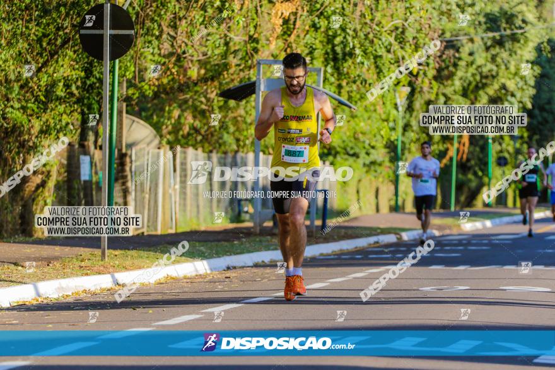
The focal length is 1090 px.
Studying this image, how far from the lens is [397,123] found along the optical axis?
42.6 m

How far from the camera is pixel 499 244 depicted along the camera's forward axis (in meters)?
22.6

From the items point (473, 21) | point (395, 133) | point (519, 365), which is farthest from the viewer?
point (473, 21)

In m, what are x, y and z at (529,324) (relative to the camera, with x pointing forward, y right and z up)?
(9.17, 2.13, -1.18)

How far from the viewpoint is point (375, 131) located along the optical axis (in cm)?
3312

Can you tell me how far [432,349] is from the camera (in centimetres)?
775

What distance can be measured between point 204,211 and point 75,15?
1032 centimetres

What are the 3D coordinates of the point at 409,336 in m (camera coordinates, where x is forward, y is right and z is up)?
(8.41, 1.02, -1.17)

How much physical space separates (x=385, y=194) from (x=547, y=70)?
11.1 m

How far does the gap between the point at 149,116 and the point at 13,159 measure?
11111 millimetres

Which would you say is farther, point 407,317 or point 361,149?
point 361,149

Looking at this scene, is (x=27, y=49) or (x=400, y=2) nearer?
(x=27, y=49)

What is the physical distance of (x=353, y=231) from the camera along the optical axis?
25.8 m

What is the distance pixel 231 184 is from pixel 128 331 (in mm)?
23281

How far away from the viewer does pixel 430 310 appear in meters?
10.2

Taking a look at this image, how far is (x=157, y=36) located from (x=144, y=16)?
0.93m

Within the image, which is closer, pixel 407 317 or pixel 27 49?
pixel 407 317

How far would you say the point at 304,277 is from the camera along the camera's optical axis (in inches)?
568

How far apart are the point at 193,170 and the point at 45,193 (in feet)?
24.0

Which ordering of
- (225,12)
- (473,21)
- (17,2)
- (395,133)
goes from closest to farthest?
(17,2)
(225,12)
(395,133)
(473,21)

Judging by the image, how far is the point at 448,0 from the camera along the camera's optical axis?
28047 mm

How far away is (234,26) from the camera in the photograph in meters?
25.9

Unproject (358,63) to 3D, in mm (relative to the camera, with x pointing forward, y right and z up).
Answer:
(24656, 1840, 2749)
